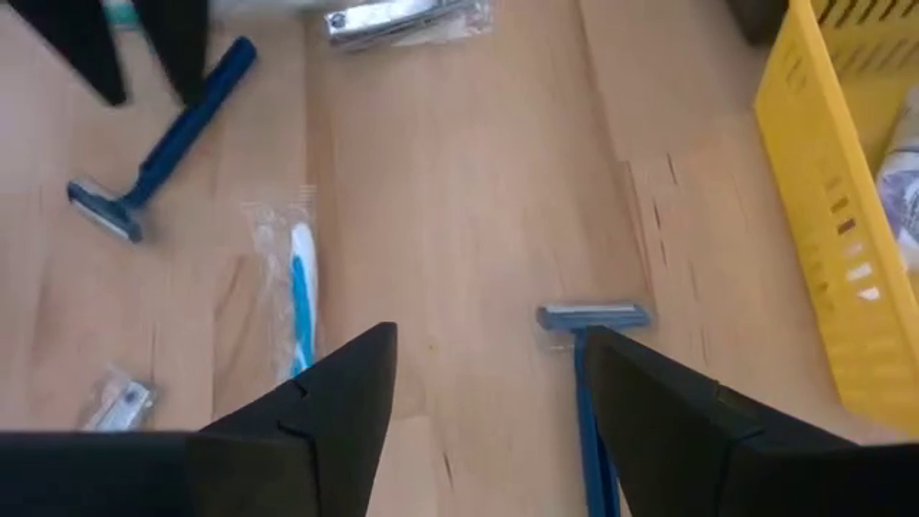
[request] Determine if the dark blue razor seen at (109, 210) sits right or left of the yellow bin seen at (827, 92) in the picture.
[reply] left
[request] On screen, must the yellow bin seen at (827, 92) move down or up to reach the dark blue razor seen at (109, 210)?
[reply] down
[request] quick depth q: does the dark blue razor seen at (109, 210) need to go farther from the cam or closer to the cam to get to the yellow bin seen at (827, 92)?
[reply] closer
